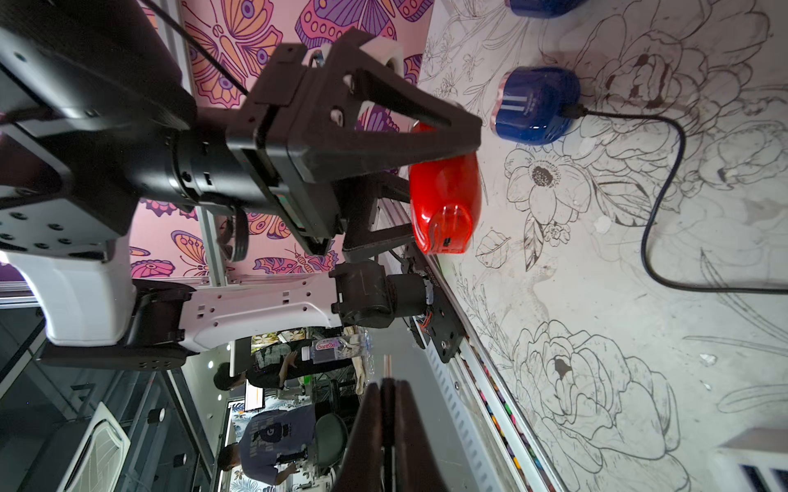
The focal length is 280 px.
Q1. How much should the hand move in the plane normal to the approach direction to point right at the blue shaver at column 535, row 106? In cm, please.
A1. It's 11.4 cm right and 7.9 cm up in the gripper's frame.

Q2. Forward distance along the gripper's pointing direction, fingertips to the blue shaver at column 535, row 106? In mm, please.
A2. 176 mm ahead.

